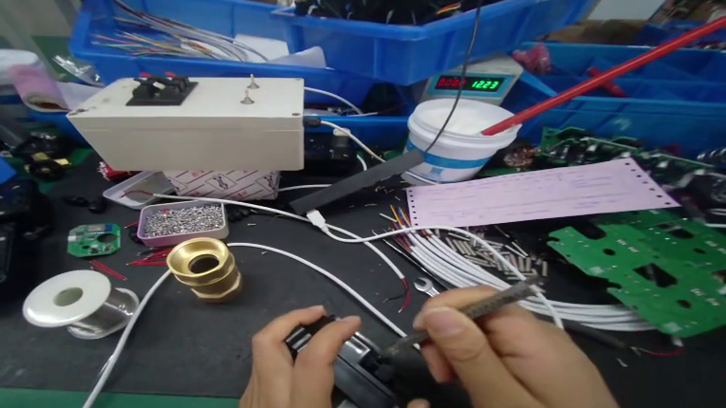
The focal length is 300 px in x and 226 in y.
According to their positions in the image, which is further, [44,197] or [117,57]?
[117,57]

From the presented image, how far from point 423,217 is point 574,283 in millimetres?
176

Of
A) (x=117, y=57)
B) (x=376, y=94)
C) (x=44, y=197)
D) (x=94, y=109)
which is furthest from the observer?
(x=376, y=94)

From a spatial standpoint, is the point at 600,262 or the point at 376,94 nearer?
the point at 600,262

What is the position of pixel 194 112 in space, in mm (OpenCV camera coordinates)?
(-145, -105, 244)

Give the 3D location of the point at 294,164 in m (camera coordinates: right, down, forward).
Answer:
(-0.070, -0.053, 0.297)

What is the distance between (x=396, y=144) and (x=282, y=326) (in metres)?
0.426

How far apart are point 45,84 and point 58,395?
52.0 centimetres

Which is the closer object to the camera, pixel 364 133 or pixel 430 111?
pixel 430 111

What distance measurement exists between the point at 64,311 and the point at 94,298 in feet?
0.077

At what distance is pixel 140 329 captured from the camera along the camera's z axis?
0.714ft

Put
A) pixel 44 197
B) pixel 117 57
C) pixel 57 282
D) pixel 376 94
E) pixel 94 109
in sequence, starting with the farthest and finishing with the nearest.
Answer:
pixel 376 94 → pixel 117 57 → pixel 44 197 → pixel 94 109 → pixel 57 282

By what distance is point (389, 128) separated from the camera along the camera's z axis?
1.621 ft

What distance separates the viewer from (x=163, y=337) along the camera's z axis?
216 mm

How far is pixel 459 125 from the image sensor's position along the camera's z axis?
17.85 inches

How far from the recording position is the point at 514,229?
0.387m

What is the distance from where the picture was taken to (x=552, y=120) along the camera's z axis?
49.9 cm

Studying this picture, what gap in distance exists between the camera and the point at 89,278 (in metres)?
0.196

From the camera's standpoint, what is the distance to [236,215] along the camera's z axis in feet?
1.111

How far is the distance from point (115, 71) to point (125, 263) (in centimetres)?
33.5

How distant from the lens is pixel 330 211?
0.384 metres

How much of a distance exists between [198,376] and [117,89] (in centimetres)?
35.8

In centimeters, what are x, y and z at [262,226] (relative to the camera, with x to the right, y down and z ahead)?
(-12.0, 3.6, 33.6)
